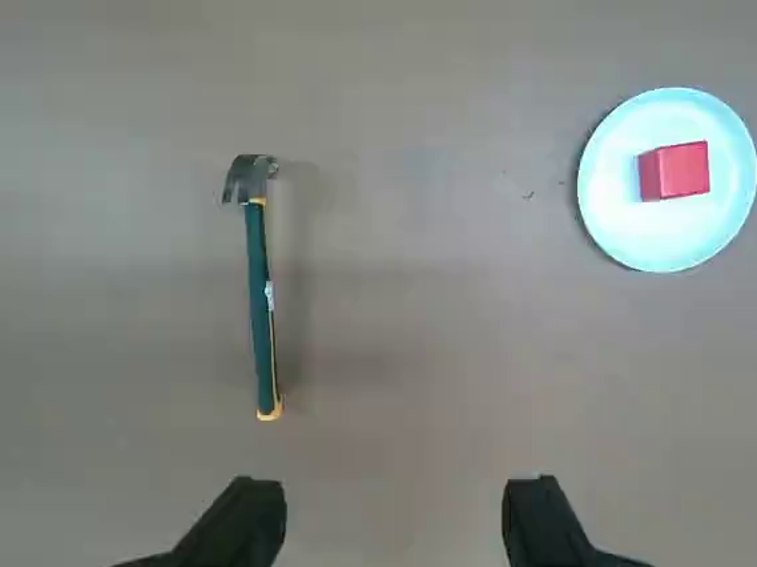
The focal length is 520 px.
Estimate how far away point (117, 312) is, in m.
0.576
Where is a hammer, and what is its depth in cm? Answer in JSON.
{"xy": [249, 172], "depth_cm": 46.7}
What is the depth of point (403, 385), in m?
0.587
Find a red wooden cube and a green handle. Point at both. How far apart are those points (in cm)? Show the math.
Red wooden cube: pixel (672, 172), depth ≈ 49.3 cm
Green handle: pixel (261, 298), depth ≈ 52.1 cm
Offset across the image ≈ 42.2 cm
Depth offset = 52.1 − 49.3 = 2.8 cm
Straight-line distance = √(offset across the image² + depth offset²) = √(42.2² + 2.8²) = 42.3 cm
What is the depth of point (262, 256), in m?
0.504
